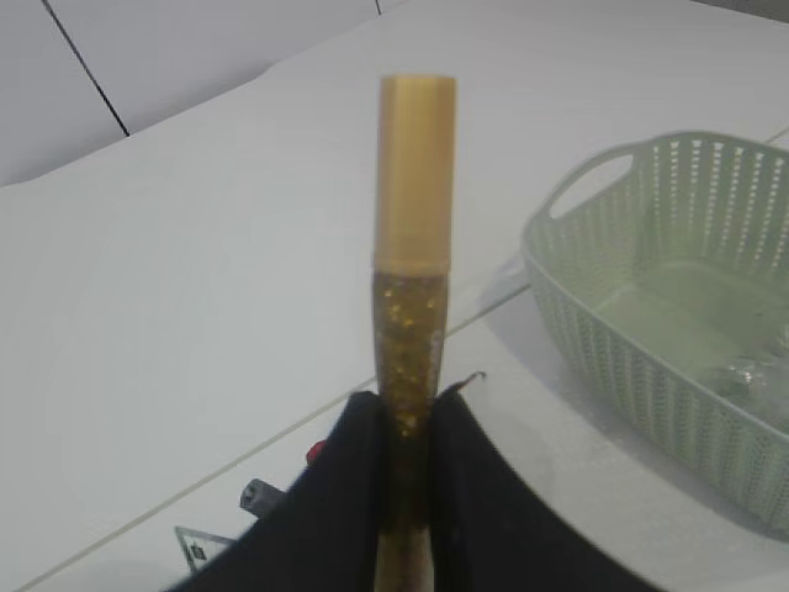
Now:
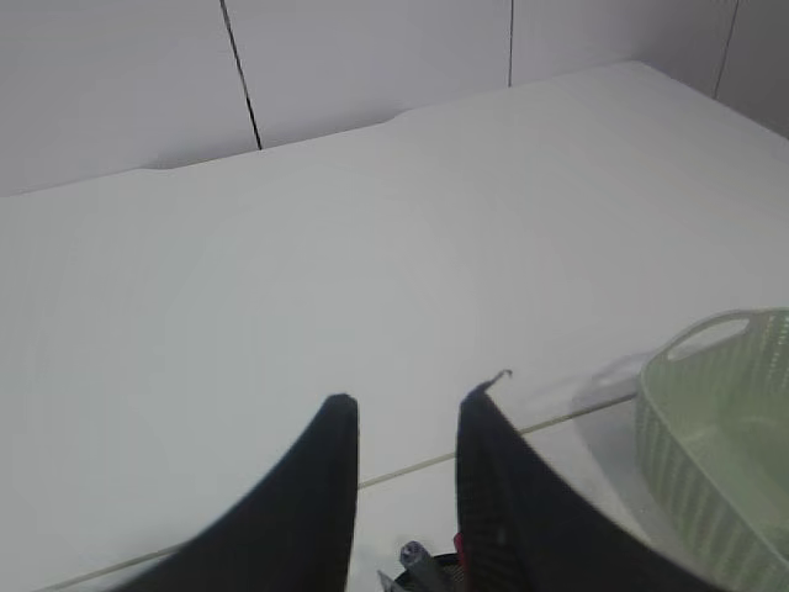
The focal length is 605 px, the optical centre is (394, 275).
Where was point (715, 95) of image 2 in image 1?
out of view
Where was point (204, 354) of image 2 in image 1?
[78, 358]
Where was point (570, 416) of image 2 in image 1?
[480, 314]
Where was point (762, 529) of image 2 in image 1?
[698, 376]
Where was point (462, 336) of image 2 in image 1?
[358, 265]
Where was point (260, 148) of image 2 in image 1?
[126, 135]
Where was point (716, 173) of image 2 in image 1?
[599, 40]
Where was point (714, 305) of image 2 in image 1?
[614, 166]
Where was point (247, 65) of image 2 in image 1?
[84, 48]
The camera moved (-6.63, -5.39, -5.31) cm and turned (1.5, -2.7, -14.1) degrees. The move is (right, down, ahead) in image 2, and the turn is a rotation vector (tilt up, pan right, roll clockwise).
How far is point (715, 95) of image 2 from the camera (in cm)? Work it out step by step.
Match in image 1: out of view, so can't triangulate
Estimated depth ≈ 108.5 cm
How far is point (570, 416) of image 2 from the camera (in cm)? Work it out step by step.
Match in image 1: (480, 314)
Lens distortion: small
Without the rotation = (480, 314) rotated by (-1.5, 2.7, 14.1) degrees = (495, 354)
Parallax in x = 495 − 570 = -75 px
Pixels from centre = 495 − 394 = 101 px
Depth = (focal length × move right − pixels from centre × move ahead) ÷ parallax = (605 × (-6.63) − 101 × (-5.31)) ÷ (-75) = (-4011.15 − (-536.31)) ÷ (-75) = -3474.84 ÷ (-75) = 46.3 cm
